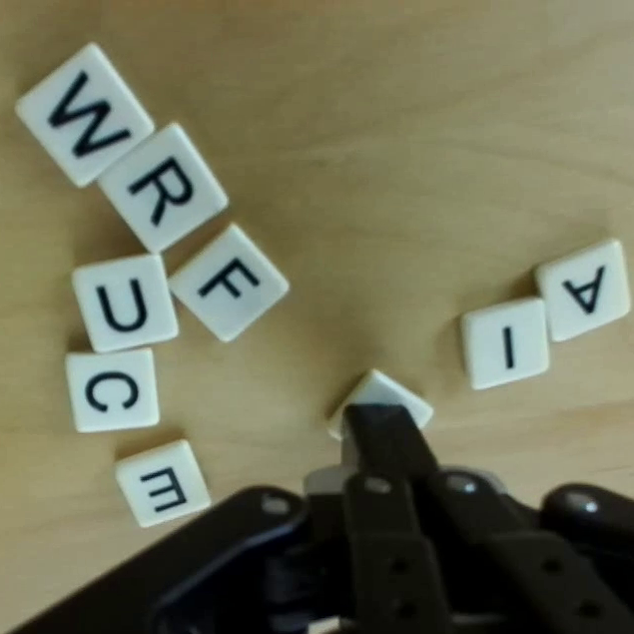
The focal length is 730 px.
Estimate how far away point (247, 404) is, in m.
0.169
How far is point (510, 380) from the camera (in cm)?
17.0
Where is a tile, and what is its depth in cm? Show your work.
Position in the image: (82, 113)
Endpoints: (45, 148), (125, 84)
Apparent span = sqrt((125 - 45)^2 + (148 - 84)^2) = 102 px
Real span: about 1.9 cm
Distance from the camera = focal length * real span / apparent span = 730 * 1.9 / 102 = 13.6 cm
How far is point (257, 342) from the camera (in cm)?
16.2
